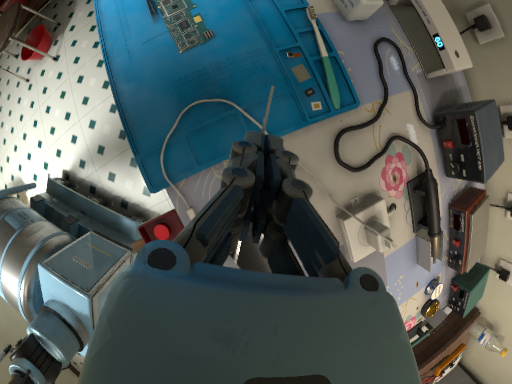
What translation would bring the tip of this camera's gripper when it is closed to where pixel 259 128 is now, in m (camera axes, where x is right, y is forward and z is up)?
(0.004, 0.144, 0.076)

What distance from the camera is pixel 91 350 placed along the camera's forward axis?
0.082 feet

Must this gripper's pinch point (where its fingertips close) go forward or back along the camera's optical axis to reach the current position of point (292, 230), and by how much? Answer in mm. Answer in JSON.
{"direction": "back", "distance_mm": 56}

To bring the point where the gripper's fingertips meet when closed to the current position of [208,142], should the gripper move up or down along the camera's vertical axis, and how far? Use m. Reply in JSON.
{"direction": "up", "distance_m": 0.056}

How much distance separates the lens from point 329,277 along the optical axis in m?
0.068

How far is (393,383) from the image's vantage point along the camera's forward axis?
28 millimetres

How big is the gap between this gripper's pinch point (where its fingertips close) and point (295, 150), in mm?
173

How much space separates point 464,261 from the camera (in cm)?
32.3

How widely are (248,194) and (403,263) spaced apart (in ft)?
1.467

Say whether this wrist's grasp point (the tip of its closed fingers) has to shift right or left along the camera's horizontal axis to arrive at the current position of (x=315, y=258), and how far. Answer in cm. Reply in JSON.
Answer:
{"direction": "right", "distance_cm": 2.1}

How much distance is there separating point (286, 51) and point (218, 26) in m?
0.114

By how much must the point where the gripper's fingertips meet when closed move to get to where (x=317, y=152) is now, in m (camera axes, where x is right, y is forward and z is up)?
(0.092, 0.160, 0.046)

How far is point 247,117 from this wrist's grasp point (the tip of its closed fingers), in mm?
167

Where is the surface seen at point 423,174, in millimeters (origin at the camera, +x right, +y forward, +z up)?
(327, 326, 34)

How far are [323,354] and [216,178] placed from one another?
0.921 ft

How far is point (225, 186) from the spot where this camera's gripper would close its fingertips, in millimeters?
60

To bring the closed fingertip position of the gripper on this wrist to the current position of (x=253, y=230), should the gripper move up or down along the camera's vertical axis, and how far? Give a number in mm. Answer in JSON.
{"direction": "down", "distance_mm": 36}

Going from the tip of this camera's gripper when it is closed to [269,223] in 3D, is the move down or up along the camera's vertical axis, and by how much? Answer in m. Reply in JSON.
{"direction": "down", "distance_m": 0.030}

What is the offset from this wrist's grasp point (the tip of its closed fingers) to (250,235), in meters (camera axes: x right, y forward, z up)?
(-0.009, 0.163, -0.078)

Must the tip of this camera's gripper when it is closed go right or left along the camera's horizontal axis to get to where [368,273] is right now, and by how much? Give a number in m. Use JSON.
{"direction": "right", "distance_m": 0.037}
